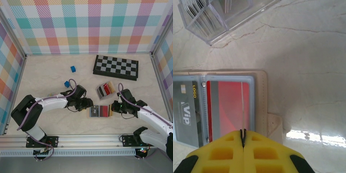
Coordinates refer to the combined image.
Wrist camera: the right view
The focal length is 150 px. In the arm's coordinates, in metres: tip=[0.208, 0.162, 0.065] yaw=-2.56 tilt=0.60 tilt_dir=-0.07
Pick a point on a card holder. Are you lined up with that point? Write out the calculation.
Card holder: pixel (262, 99)
Spot straight below the gripper: (271, 114)
Gap right in the picture ≈ -0.009 m
Gap up in the picture ≈ 0.014 m
Picture right, in the arm's axes = (cos(yaw), sin(yaw)) = (cos(-2.56), sin(-2.56)) = (-0.836, -0.549)
Picture up, in the arm's axes = (-sin(yaw), cos(yaw)) = (0.549, -0.836)
Move = gap right · picture right + gap up · picture up = -0.009 · (-0.836, -0.549) + 0.014 · (0.549, -0.836) = (0.015, -0.007) m
Goal = tip + move = (0.208, 0.162) + (0.015, -0.007) = (0.223, 0.155) m
Length of the move = √(0.015² + (-0.007)²) = 0.017 m
Lined up (within 0.02 m)? 0.017 < 0.02, so yes
